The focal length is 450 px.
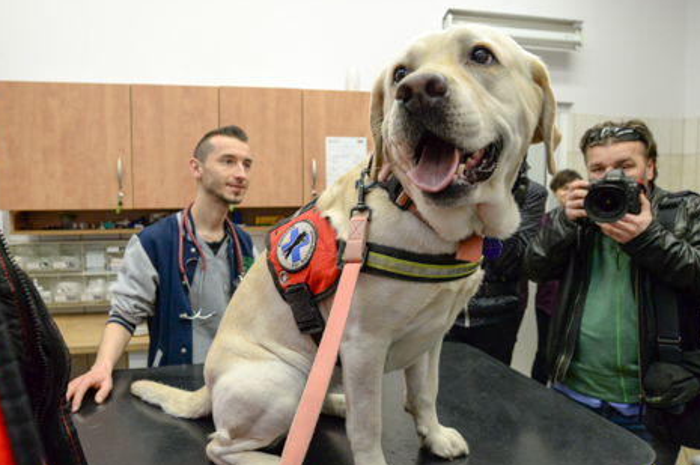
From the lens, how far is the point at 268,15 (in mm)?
3799

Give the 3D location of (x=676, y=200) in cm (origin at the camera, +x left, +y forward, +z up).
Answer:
(-126, 186, 12)

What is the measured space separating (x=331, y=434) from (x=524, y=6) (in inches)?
171

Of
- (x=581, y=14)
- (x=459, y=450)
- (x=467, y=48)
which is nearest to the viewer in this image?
(x=467, y=48)

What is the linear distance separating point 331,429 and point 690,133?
4.94 meters

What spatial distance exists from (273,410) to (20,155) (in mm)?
3101

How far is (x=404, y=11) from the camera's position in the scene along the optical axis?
4.07 metres

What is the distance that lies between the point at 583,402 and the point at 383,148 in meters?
1.40

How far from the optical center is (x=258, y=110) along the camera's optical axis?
345 centimetres

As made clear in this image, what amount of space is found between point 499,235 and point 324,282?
43 cm

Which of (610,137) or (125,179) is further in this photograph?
(125,179)

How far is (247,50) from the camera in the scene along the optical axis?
3768 millimetres

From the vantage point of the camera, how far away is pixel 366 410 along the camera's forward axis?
1026 mm

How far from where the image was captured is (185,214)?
2.10 m

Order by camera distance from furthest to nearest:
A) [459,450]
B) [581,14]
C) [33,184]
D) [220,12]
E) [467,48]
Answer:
[581,14] → [220,12] → [33,184] → [459,450] → [467,48]

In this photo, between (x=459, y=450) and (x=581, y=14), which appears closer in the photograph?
(x=459, y=450)

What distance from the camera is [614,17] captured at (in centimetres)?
452

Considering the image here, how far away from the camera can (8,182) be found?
3050 mm

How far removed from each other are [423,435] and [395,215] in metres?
0.60

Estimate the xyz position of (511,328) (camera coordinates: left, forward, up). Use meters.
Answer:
(-0.90, 2.61, -0.54)

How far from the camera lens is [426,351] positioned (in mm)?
1196

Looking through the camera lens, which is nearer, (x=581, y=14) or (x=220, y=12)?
(x=220, y=12)

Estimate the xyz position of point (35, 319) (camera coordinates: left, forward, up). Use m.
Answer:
(0.33, 0.45, -0.09)
